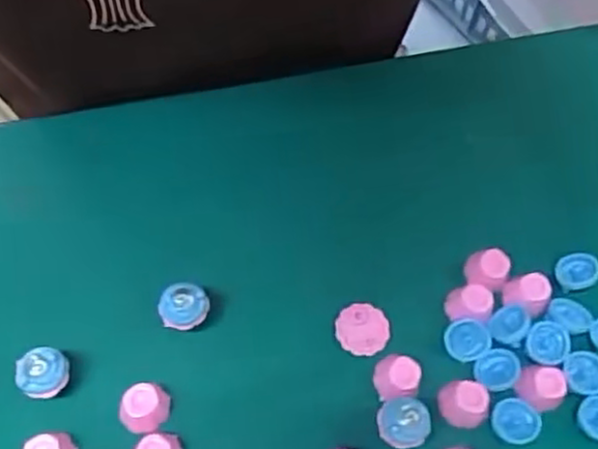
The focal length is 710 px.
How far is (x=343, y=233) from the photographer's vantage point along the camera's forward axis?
393 mm

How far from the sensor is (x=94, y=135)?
0.396 meters

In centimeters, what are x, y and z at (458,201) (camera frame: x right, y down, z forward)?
(8.7, -1.2, 39.2)

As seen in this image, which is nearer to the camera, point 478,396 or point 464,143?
point 478,396

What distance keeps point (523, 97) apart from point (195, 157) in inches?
7.34

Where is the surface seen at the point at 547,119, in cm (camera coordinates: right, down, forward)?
(13.6, -5.7, 39.4)

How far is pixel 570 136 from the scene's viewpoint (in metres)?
0.390

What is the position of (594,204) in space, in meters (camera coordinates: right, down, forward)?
(0.156, -0.010, 0.380)

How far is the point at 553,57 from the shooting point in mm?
401

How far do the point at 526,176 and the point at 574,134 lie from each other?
0.035m

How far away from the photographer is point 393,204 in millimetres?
396

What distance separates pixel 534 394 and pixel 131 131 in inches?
9.94

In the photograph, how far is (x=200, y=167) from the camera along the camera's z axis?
0.405m

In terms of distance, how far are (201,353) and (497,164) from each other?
0.623ft

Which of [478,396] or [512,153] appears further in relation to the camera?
[512,153]

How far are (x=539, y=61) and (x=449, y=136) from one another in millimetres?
66

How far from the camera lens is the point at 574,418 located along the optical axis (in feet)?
1.012

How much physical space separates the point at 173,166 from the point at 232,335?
10.8 cm

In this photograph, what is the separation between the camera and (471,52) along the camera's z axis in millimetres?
411

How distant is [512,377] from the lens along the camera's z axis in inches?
12.17

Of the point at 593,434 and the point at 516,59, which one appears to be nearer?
the point at 593,434
